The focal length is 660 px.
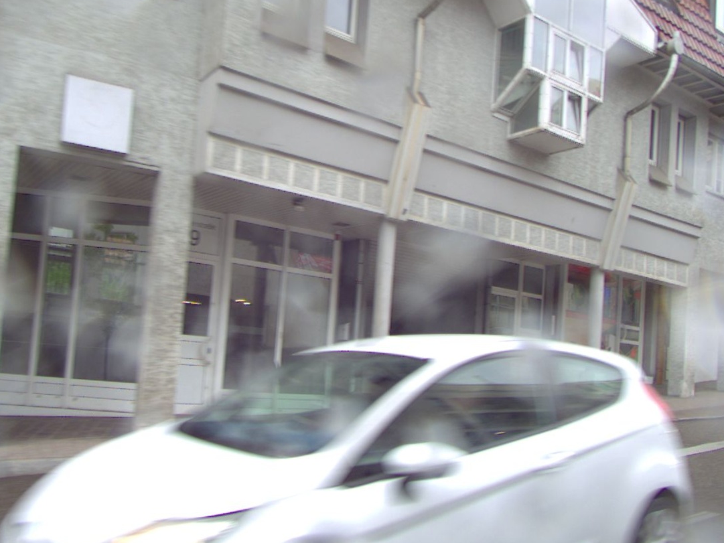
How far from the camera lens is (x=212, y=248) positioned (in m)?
10.7

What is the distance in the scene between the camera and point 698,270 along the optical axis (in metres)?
18.1

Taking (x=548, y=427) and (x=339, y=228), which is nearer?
(x=548, y=427)

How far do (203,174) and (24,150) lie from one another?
226cm

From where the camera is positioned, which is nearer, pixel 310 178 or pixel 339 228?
pixel 310 178

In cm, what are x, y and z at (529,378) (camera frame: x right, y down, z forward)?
(94, 59, 389)

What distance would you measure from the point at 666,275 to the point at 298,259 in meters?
8.06

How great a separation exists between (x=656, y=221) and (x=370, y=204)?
765 cm

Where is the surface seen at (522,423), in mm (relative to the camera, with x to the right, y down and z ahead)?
(905, 838, 3872)

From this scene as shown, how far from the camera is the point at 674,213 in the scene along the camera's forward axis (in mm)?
15102

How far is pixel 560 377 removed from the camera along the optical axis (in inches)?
148

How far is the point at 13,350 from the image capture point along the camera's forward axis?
14.4 metres

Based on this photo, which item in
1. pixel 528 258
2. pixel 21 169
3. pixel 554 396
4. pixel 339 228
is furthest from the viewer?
pixel 528 258

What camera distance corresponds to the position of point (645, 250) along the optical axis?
585 inches

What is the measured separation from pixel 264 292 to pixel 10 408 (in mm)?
6417

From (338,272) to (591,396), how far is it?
8917mm

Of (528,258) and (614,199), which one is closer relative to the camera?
(614,199)

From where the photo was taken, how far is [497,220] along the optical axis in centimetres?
1191

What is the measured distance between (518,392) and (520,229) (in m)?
8.72

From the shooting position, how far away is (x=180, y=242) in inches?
331

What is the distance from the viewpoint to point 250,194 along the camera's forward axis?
32.2 feet

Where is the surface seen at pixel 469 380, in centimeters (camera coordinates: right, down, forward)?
(50, 51, 322)

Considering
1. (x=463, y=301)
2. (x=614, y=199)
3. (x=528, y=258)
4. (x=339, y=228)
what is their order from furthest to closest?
(x=528, y=258) → (x=463, y=301) → (x=614, y=199) → (x=339, y=228)
